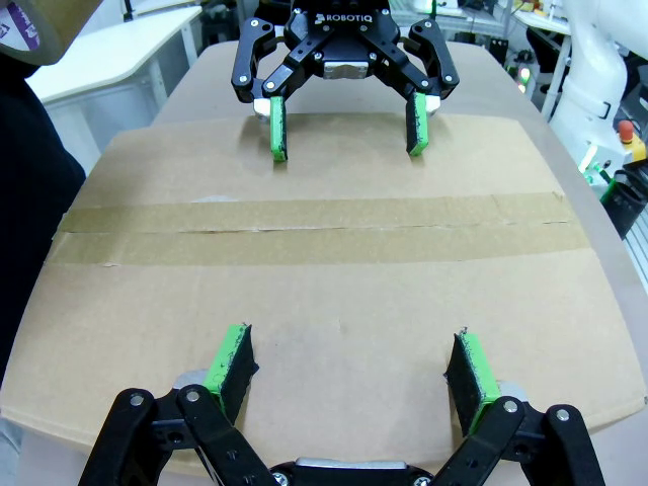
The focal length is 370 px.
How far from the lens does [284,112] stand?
0.22 m

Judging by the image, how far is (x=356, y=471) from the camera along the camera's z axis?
78 millimetres

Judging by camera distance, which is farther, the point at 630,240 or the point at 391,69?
the point at 630,240

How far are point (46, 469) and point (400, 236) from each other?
320mm

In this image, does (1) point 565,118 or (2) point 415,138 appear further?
(1) point 565,118

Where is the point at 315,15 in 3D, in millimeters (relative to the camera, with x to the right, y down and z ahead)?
(-6, -170, 232)

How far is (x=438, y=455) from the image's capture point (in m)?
0.12

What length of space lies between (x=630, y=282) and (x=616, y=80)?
0.38 meters

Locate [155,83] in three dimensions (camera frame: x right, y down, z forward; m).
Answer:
(-0.491, -0.479, 0.918)

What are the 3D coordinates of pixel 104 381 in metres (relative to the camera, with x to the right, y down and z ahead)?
(-0.101, 0.061, 0.141)

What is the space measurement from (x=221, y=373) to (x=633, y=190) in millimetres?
670

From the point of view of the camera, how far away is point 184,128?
27.4 cm

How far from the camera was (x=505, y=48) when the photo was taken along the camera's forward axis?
129.8cm

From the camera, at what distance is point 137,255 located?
0.19 metres

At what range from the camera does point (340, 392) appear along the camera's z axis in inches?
5.65

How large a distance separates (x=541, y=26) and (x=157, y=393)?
1810 mm

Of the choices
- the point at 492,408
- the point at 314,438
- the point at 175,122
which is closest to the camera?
the point at 492,408

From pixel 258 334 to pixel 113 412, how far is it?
3.30 inches

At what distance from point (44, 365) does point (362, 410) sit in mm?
158

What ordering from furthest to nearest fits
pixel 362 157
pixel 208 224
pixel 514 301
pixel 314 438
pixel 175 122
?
pixel 175 122 > pixel 362 157 > pixel 208 224 > pixel 514 301 > pixel 314 438

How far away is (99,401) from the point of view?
13.2 centimetres

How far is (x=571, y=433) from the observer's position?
0.242ft
